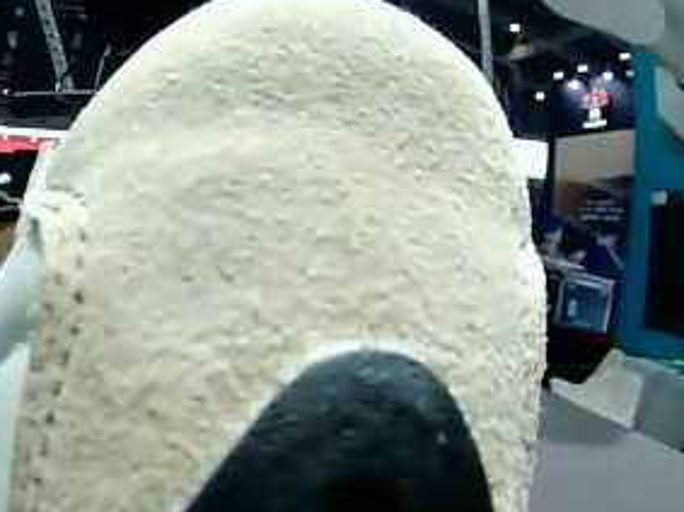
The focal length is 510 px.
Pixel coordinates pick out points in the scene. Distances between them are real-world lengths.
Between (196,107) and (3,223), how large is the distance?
123.92 inches

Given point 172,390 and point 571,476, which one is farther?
point 571,476

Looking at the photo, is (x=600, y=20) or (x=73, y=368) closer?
(x=73, y=368)

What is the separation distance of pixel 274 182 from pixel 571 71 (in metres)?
6.158

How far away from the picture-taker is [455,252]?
6.1 centimetres

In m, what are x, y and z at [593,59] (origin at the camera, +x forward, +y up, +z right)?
(4.972, 2.249, 2.898)

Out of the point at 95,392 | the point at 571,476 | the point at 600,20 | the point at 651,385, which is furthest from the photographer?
the point at 651,385

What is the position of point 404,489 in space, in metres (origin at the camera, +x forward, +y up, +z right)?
(0.048, -0.023, 0.007)

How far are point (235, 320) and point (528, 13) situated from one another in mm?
6181

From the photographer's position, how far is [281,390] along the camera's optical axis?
0.050m

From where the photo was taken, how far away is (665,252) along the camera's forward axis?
3.725ft

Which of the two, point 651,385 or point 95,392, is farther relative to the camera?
point 651,385

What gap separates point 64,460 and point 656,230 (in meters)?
1.431

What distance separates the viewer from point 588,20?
1.443 feet

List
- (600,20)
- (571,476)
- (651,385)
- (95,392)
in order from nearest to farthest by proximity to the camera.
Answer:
1. (95,392)
2. (571,476)
3. (600,20)
4. (651,385)

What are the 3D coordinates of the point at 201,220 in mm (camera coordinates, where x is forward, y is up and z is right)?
(54, 4, -15)

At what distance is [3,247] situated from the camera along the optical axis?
8.370 feet

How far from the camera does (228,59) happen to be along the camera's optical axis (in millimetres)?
60

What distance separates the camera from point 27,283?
4.8 cm

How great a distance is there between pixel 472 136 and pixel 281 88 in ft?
0.087

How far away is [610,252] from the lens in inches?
178.91

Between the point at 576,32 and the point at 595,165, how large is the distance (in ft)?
5.173

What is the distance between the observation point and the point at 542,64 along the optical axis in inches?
208.57
